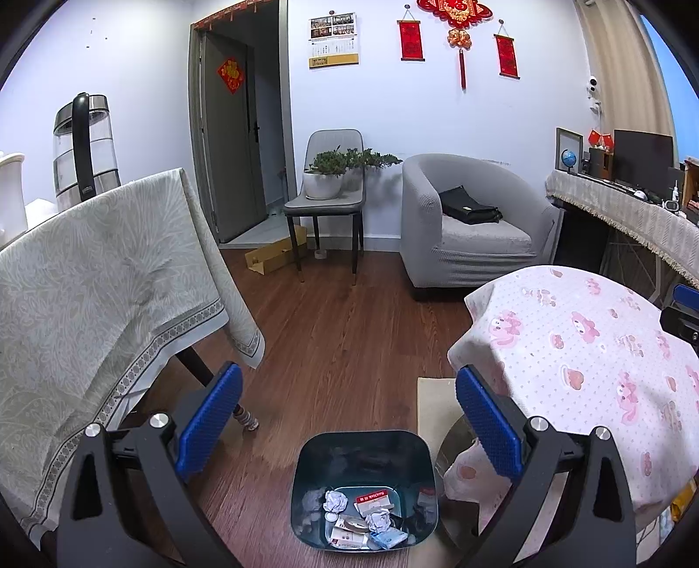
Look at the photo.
Q: i need the depth for the cardboard box at (x=275, y=258)
A. 235.9 centimeters
B. 162.4 centimeters
A: B
Q: whether the grey armchair at (x=472, y=227) is farther from the viewer than pixel (x=220, y=492)
A. Yes
B. No
A: A
Q: Tell me which of pixel (x=399, y=182) and the red-labelled wrapper at (x=372, y=497) is more distant from the lens.
A. pixel (x=399, y=182)
B. the red-labelled wrapper at (x=372, y=497)
A: A
Q: distance from camera to pixel (x=218, y=123)?
A. 322.4 centimeters
B. 584.1 centimeters
C. 177.9 centimeters
A: C
Q: When you look at this photo, can you tell me which of the two, pixel (x=136, y=370) or pixel (x=411, y=105), is positioned farther away from the camera that took it?
A. pixel (x=136, y=370)
B. pixel (x=411, y=105)
A: B
Q: does pixel (x=450, y=510) sit closer to the lens than pixel (x=300, y=113) does
A. No
B. Yes
A: B
Q: I want to know how far the dark square trash bin at (x=315, y=468) is from the camera.
A. 9.1 centimeters
B. 45.4 centimeters
C. 26.5 centimeters
D. 15.5 centimeters
A: B
Q: If I drew a straight line from pixel (x=218, y=123) to the dark square trash bin at (x=315, y=468), how long would it be?
A. 142.5 centimeters
B. 721.0 centimeters
C. 244.7 centimeters
D. 420.0 centimeters
A: C
